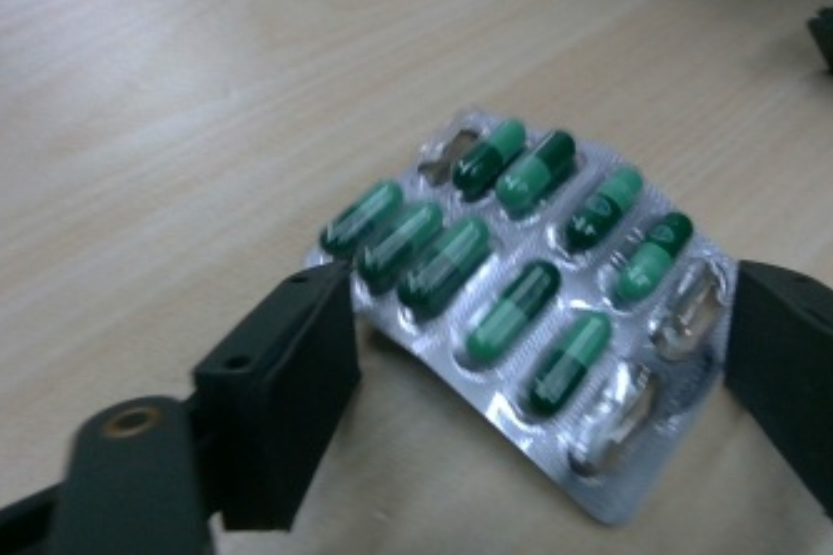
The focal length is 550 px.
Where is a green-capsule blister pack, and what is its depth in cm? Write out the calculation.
Pixel: (544, 278)
Opposite edges: (412, 166), (695, 412)
Apparent size = sqrt((695 - 412)^2 + (412 - 166)^2) = 375 px
Real size ≈ 7.9 cm
Distance = focal length * real size / apparent size = 550 * 7.9 / 375 = 11.6 cm
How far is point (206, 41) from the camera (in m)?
0.151
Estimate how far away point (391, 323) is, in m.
0.106
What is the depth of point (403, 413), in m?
0.103
